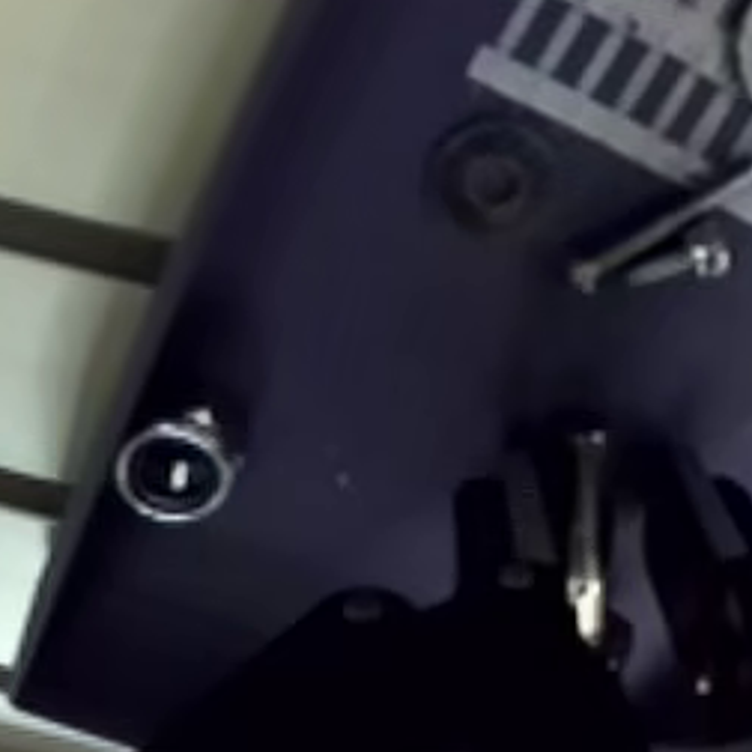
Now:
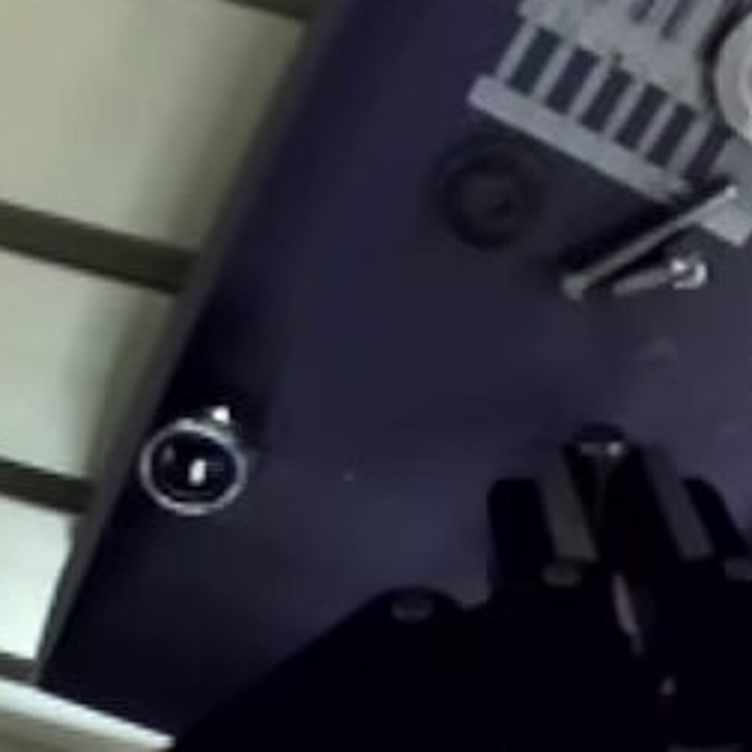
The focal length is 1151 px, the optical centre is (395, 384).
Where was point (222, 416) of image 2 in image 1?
[204, 419]
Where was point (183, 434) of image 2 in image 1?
[162, 439]
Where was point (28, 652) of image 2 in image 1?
[7, 661]
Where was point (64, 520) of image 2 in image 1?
[41, 525]
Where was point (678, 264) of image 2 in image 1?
[699, 250]
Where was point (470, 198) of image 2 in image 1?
[470, 180]
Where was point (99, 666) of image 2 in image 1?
[81, 679]
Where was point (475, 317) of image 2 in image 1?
[478, 309]
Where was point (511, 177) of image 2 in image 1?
[517, 157]
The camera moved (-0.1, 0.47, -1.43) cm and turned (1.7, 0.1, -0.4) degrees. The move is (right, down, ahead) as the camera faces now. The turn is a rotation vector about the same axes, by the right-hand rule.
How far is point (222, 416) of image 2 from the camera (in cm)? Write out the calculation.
In image 1: (204, 419)
Lens distortion: small
Without the rotation = (204, 419) rotated by (-1.7, -0.1, 0.4) degrees = (201, 452)
Shift in y = 452 - 416 = 36 px
Pixels from centre = 452 - 384 = 68 px
Depth = (focal length · move down - pixels from centre · move ahead) / shift = (1151 · 0.47 - 68 · (-1.43)) / 36 = (540.97 - (-97.24)) / 36 = 638.21 / 36 = 17.7 cm
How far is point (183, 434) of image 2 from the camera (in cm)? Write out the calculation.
In image 1: (162, 439)
Lens distortion: small
Without the rotation = (162, 439) rotated by (-1.7, -0.1, 0.4) degrees = (159, 472)
Shift in y = 472 - 434 = 38 px
Pixels from centre = 472 - 384 = 88 px
Depth = (focal length · move down - pixels from centre · move ahead) / shift = (1151 · 0.47 - 88 · (-1.43)) / 38 = (540.97 - (-125.84)) / 38 = 666.81 / 38 = 17.5 cm
